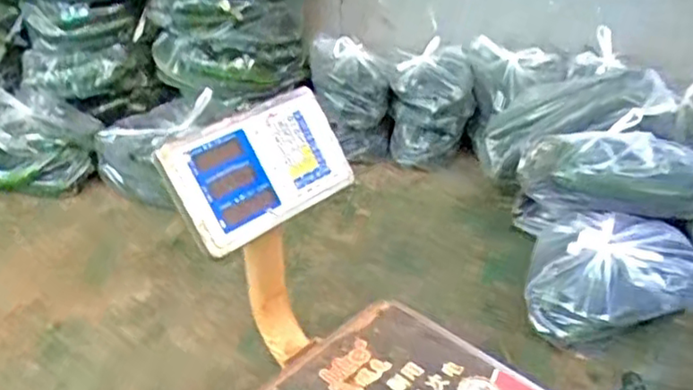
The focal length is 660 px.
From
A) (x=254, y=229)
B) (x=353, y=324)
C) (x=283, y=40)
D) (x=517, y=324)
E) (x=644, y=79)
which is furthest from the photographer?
(x=283, y=40)

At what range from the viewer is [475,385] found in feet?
2.818

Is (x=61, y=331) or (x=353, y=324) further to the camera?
(x=61, y=331)

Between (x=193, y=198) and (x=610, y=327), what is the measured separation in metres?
0.623

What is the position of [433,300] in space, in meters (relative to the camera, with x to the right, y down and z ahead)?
(0.152, 0.183, 1.148)

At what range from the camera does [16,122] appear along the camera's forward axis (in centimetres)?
144.0

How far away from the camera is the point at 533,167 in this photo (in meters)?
1.120

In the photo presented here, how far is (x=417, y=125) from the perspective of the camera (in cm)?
138.1

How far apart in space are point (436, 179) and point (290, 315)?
559 mm

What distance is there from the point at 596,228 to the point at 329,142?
0.455 m

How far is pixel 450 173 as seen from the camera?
4.647ft

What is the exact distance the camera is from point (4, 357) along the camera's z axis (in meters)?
1.027

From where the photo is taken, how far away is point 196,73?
1.462 meters

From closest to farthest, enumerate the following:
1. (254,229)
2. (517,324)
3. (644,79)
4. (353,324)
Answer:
(254,229) → (353,324) → (517,324) → (644,79)

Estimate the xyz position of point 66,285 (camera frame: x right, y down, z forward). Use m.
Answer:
(-0.498, 0.162, 1.172)

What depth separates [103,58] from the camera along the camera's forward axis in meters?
1.471

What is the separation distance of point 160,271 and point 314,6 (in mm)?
807

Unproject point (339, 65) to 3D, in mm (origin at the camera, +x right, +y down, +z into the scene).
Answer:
(-13, -260, 1322)

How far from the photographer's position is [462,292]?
1150mm

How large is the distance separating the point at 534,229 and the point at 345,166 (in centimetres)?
49.4

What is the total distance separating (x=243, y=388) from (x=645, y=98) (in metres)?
0.910

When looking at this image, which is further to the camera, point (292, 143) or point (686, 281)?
point (686, 281)
